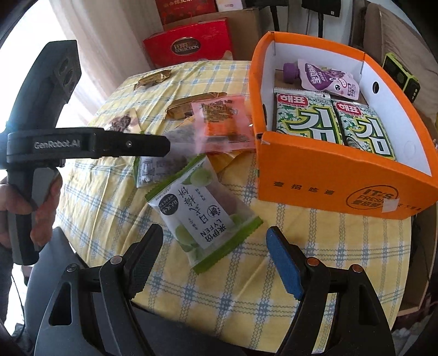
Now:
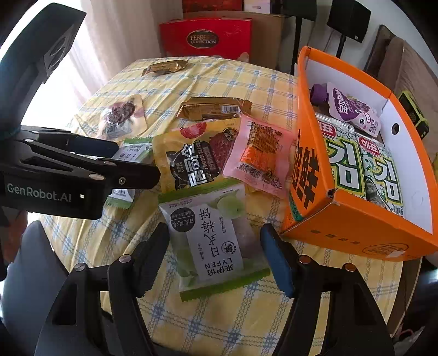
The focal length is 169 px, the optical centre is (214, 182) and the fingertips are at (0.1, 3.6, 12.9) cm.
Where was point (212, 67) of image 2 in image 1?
[192, 70]
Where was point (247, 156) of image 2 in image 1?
[209, 130]
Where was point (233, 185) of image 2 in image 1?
[199, 160]
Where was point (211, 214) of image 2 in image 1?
[188, 190]
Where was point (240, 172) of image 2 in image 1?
[208, 145]
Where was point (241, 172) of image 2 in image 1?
[209, 145]
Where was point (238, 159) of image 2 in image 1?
[203, 137]
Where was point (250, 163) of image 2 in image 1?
[213, 134]
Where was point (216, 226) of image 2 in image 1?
[196, 198]
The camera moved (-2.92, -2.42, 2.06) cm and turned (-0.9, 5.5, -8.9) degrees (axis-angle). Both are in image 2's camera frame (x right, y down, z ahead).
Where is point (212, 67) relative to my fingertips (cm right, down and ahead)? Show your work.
Same point in image 1: (192, 70)
Lens distortion: large, but it has little effect on this depth
With the camera's turn undone = (192, 70) rotated by (0.9, -5.5, 8.9) degrees = (193, 61)
Shift in x = 193 − 212 = -19 px
Pixels from centre = 193 − 214 = -21 px
Depth = (focal length × move right − pixels from centre × move ahead) / shift = (169 × (-2.92) − (-21) × 2.06) / (-19) = (-493.48 − (-43.26)) / (-19) = -450.22 / (-19) = 23.7 cm
Right of the camera ≈ -0.4 cm
Down from the camera ≈ -19.4 cm
Offset = (right, down, depth) − fingertips = (-0.4, -19.4, 23.7) − (0.1, 3.6, 12.9) = (-0.5, -23.0, 10.8) cm
Is that point where the fingertips would close? no
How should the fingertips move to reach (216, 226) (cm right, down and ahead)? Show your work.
Same point in image 1: (196, 198)
Lens distortion: small
With the camera's turn undone = (196, 198) rotated by (0.9, -5.5, 8.9) degrees = (177, 191)
Shift in x = 177 − 216 = -39 px
Pixels from centre = 177 − 214 = -37 px
Depth = (focal length × move right − pixels from centre × move ahead) / shift = (169 × (-2.92) − (-37) × 2.06) / (-39) = (-493.48 − (-76.22)) / (-39) = -417.26 / (-39) = 10.7 cm
Right of the camera = (x − centre x) × depth / focal length = (216 − 214) × 10.7 / 169 = 0.1 cm
Down from the camera = (y − centre y) × depth / focal length = (226 − 182) × 10.7 / 169 = 2.8 cm
Offset = (right, down, depth) − fingertips = (0.1, 2.8, 10.7) − (0.1, 3.6, 12.9) = (0.0, -0.8, -2.2) cm
Is that point where the fingertips would close? maybe
